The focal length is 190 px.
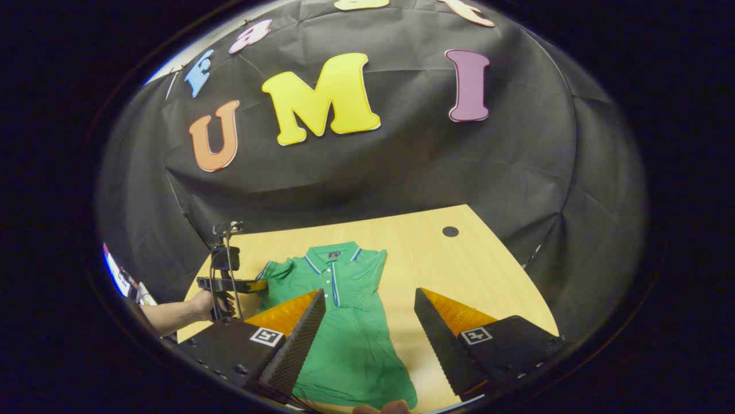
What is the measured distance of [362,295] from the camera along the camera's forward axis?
1.279 ft

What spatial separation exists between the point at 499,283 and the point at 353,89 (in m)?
0.720

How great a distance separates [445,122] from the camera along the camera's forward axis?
47.0cm

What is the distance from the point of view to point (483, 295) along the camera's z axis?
0.336 meters

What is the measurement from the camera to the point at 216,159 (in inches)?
20.29

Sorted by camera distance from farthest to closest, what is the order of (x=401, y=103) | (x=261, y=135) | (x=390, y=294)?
1. (x=261, y=135)
2. (x=401, y=103)
3. (x=390, y=294)

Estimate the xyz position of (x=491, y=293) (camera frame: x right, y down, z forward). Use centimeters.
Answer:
(30.2, 22.5, 33.2)

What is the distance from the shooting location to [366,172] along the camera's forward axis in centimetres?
59.3

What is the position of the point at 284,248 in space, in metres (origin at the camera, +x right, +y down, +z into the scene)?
(-0.286, 0.139, 0.573)

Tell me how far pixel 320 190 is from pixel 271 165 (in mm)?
207

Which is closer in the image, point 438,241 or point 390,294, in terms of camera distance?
point 390,294

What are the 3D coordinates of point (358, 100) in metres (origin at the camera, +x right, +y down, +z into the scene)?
(-0.028, -0.365, 0.442)

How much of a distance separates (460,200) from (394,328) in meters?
0.565

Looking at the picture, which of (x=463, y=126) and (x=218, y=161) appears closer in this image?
(x=463, y=126)

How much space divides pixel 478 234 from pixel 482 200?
0.199 meters

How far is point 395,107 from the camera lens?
45.0cm

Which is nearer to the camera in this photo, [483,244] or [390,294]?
[390,294]

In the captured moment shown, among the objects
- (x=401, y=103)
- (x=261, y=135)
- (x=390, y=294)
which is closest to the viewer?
(x=390, y=294)

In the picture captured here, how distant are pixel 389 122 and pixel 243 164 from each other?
541mm

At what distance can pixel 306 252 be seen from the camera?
52.9cm

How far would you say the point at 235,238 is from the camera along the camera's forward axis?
2.104 feet

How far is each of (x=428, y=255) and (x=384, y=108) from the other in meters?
0.492

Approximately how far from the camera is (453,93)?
15.70 inches
